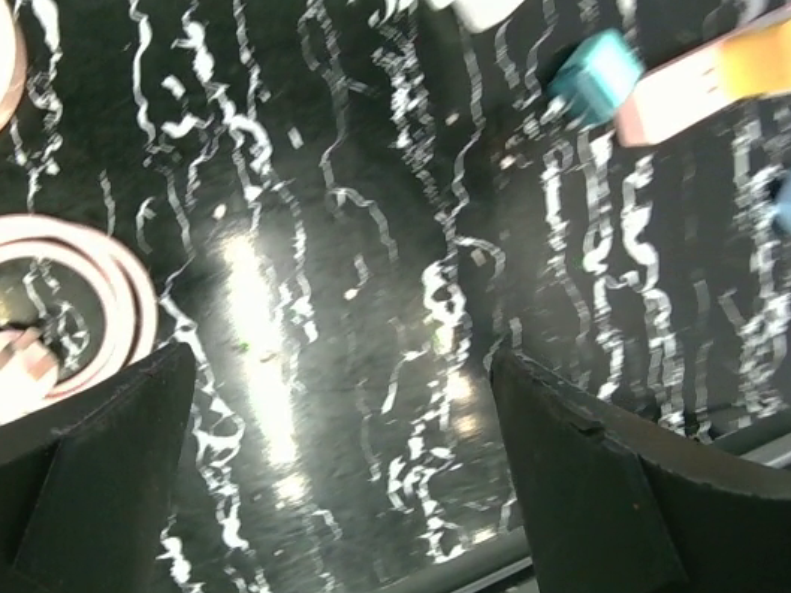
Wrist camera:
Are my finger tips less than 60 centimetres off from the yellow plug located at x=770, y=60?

yes

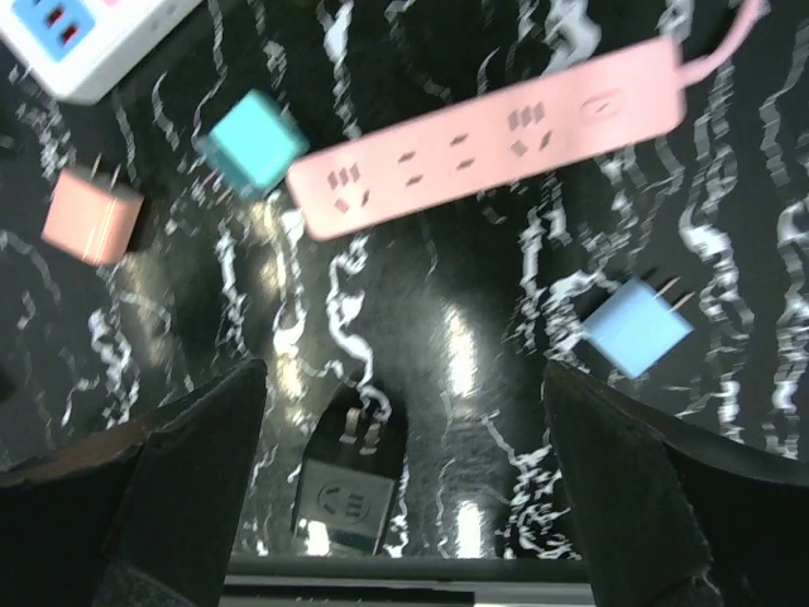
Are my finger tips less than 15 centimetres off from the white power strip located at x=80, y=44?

no

